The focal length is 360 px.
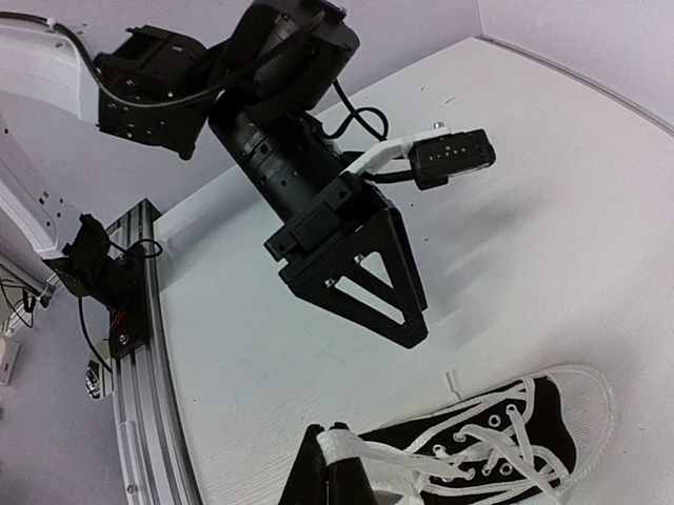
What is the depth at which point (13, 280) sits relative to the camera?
52.5cm

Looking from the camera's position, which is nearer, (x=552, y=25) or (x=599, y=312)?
(x=599, y=312)

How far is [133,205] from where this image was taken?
0.600m

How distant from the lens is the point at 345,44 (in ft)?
0.594

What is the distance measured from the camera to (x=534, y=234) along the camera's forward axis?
12.76 inches

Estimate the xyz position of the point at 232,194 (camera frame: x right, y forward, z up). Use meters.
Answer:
(-0.151, 0.546, 0.092)

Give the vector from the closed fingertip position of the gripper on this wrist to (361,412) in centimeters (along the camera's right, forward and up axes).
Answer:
(2.6, 19.9, -8.7)

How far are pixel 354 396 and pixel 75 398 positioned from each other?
1.380ft

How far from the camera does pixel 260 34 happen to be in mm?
175

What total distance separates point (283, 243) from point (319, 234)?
21 mm

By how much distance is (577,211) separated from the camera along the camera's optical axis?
0.316 meters

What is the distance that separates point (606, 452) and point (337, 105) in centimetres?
59.8

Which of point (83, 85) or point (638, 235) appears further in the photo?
point (638, 235)

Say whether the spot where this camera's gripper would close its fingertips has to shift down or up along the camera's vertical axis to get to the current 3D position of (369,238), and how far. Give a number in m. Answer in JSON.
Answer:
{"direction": "up", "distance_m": 0.059}

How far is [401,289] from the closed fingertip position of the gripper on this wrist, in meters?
0.110

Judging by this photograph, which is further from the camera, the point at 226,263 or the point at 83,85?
the point at 226,263

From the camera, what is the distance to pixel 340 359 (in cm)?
33.0

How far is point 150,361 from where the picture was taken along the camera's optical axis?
0.404 meters

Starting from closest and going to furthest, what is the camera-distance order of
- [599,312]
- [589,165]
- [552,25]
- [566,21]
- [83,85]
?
[83,85], [599,312], [589,165], [566,21], [552,25]

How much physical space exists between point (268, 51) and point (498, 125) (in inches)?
14.30

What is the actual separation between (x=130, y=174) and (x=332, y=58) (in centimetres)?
51.2

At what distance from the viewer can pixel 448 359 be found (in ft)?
0.957

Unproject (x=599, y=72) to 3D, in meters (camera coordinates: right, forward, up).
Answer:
(0.430, 0.415, 0.288)

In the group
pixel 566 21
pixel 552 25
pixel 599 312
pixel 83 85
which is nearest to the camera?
pixel 83 85

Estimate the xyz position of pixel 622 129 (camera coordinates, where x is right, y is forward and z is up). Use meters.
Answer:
(0.381, 0.345, 0.160)

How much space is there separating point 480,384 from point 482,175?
0.238 metres

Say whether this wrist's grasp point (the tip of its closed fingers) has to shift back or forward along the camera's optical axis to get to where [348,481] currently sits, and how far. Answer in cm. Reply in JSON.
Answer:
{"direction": "back", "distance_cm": 2.9}
